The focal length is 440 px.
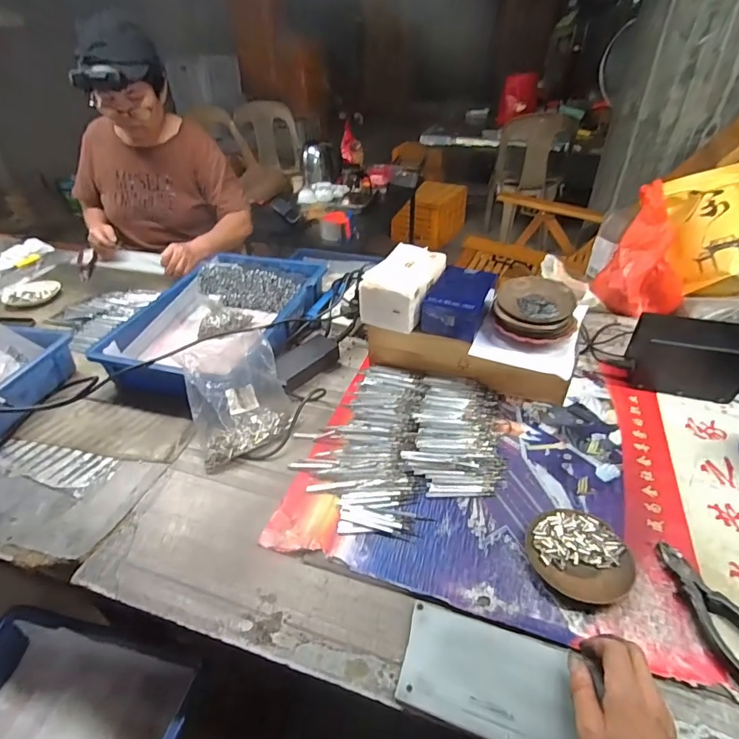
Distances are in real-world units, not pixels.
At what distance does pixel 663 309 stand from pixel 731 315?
11.9 centimetres

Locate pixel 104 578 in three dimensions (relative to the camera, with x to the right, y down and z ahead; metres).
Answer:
(-0.305, 0.241, 0.512)

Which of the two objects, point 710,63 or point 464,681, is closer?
point 464,681

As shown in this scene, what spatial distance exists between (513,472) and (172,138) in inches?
45.09

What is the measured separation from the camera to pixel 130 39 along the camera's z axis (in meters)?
0.96

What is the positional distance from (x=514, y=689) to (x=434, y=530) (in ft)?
0.59

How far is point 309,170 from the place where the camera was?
1897mm

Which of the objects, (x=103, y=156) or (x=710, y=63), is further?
(x=710, y=63)

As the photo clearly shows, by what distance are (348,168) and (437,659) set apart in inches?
65.52

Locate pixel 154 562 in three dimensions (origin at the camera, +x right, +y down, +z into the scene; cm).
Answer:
(-25.4, 22.8, 52.6)

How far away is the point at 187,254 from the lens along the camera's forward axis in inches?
41.97

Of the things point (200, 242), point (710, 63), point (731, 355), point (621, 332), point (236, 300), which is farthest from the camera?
point (710, 63)

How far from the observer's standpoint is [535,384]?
73.3 cm

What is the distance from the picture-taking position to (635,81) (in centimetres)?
152.0

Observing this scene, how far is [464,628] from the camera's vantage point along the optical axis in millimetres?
459

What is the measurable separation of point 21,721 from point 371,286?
712 mm

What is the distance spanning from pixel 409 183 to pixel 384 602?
191.7 cm

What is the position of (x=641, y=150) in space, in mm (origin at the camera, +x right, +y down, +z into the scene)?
(963, -773, 1569)

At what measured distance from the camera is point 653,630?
45.8cm

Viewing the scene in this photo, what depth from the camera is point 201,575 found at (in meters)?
0.51

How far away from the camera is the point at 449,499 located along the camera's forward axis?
591 millimetres

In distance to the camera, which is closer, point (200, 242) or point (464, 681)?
point (464, 681)

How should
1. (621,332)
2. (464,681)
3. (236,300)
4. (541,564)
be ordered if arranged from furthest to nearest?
(236,300), (621,332), (541,564), (464,681)
